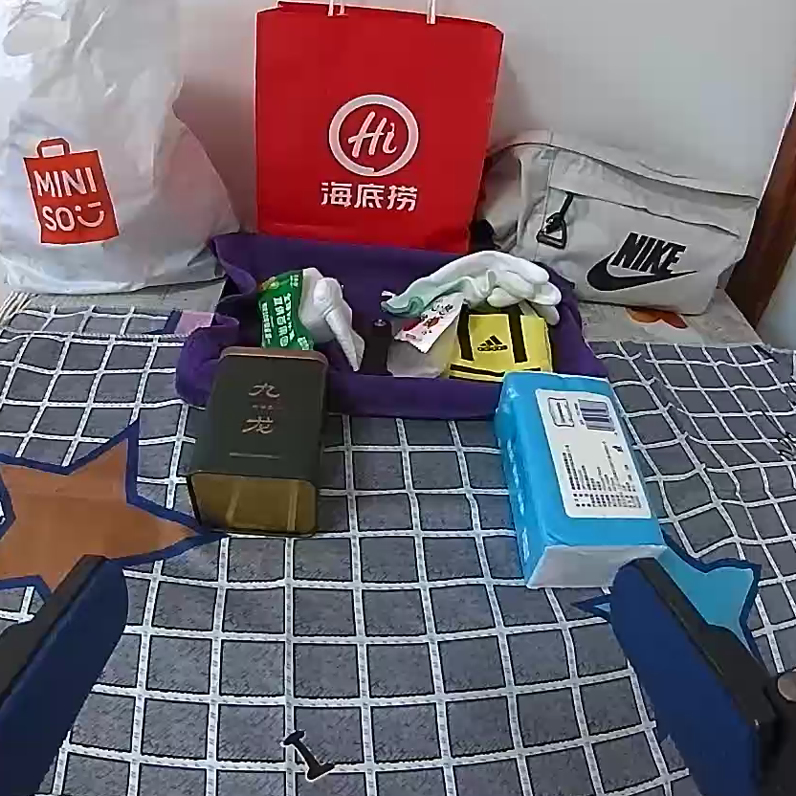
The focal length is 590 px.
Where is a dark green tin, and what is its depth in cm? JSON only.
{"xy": [257, 434], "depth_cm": 36.1}
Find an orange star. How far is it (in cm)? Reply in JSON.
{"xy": [64, 511], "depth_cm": 36.7}
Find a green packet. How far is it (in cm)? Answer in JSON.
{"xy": [279, 310], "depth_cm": 51.1}
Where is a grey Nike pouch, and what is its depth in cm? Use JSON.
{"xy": [627, 233], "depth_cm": 58.2}
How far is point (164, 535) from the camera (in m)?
0.368
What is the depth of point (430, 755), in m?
0.282
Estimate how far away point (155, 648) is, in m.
0.307
